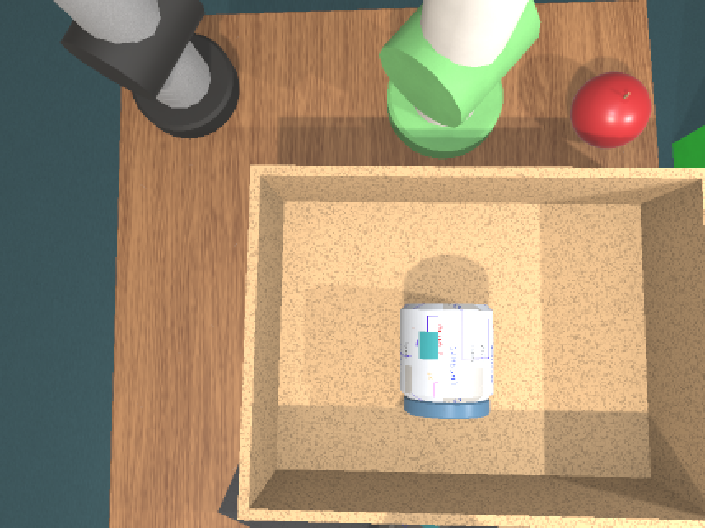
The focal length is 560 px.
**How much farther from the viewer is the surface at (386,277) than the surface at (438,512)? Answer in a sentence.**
From the viewpoint, the surface at (386,277) is farther than the surface at (438,512) by approximately 13.3 cm.

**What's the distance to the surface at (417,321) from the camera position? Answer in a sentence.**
Looking through the camera, the surface at (417,321) is about 51.1 cm away.

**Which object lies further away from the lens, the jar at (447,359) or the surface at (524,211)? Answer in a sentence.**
Comparing how far the jar at (447,359) and the surface at (524,211) are from the camera, the farther is the surface at (524,211).

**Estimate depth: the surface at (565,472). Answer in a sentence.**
In this image, the depth of the surface at (565,472) is roughly 56.6 cm.

